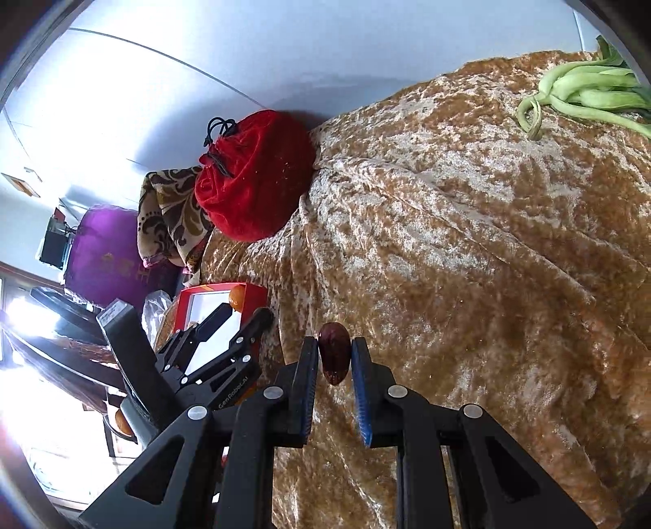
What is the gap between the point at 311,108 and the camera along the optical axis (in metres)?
0.263

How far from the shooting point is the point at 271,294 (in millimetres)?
266

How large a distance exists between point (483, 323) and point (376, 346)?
0.257 ft

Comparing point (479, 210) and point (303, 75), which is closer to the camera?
point (479, 210)

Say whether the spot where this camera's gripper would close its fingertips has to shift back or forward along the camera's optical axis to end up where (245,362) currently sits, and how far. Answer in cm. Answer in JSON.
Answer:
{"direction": "forward", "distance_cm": 4.8}

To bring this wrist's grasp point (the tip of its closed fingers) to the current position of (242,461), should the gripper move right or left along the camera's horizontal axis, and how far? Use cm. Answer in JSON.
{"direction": "left", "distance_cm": 2.4}

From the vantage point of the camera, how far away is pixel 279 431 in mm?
65

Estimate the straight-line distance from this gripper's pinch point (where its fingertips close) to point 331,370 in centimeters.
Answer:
1.3

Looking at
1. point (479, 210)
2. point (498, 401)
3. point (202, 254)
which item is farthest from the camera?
point (202, 254)

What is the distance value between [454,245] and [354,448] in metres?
0.160

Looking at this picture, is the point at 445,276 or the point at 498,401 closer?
the point at 498,401

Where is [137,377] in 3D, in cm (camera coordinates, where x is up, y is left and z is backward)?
(-6.3, 12.5, -11.5)

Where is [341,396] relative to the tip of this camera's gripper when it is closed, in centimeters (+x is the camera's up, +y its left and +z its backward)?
(-5.5, -0.6, -5.2)

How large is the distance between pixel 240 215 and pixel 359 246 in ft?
0.453

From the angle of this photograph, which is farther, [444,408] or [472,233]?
[472,233]

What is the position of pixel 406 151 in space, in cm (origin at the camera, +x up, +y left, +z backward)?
(10.8, -6.2, -18.4)

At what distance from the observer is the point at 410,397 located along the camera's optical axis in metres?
0.075

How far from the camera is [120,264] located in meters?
0.420

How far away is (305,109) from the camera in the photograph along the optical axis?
0.879ft

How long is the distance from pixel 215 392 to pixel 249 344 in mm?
57

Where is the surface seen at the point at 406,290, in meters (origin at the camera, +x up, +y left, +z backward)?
(-0.007, -0.050, -0.166)

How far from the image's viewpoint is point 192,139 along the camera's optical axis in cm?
34.4

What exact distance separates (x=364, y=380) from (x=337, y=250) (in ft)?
0.457

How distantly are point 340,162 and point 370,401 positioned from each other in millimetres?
204

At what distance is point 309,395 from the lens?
82 mm

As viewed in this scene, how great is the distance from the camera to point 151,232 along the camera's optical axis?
0.371 meters

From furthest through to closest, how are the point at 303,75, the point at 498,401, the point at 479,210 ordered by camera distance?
the point at 303,75 → the point at 479,210 → the point at 498,401
